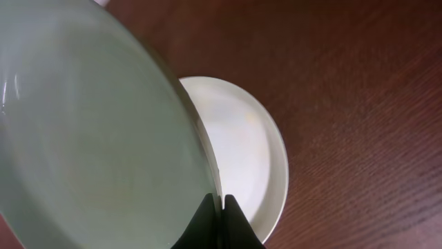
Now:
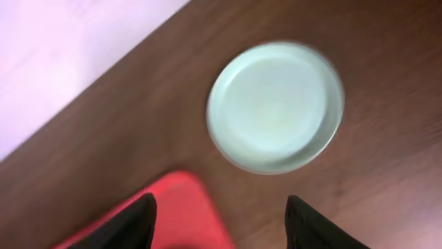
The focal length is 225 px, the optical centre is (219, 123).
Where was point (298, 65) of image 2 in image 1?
[224, 105]
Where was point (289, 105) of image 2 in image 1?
[220, 165]
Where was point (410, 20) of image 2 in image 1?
[372, 21]
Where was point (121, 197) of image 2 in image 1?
out of view
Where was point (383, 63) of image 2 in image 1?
[343, 90]
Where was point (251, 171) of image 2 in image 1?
out of view
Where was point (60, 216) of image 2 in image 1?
out of view
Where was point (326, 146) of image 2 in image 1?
[276, 226]
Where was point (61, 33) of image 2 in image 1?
out of view
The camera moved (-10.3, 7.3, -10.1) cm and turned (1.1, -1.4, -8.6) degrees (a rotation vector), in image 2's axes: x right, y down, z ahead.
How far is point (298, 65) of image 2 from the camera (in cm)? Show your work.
In image 1: (224, 105)
Lens distortion: small
With the camera's turn undone = (224, 105) rotated by (-1.1, 1.4, 8.6) degrees = (232, 111)
Parallax in x = 232 - 298 = -66 px
Pixels from centre = 232 - 219 = 13 px
Depth = (focal length * move right - pixels from centre * move ahead) / parallax = (225 * (-10.3) - 13 * (-10.1)) / (-66) = (-2317.5 - (-131.3)) / (-66) = -2186.2 / (-66) = 33.1 cm
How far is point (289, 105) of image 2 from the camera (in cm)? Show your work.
In image 1: (220, 165)
Lens distortion: small
With the camera's turn undone = (220, 165) rotated by (-1.1, 1.4, 8.6) degrees = (219, 170)
Parallax in x = 219 - 289 = -70 px
Pixels from centre = 219 - 219 = 0 px
Depth = (focal length * move right - pixels from centre * move ahead) / parallax = (225 * (-10.3) - 0 * (-10.1)) / (-70) = (-2317.5 - 0) / (-70) = -2317.5 / (-70) = 33.1 cm
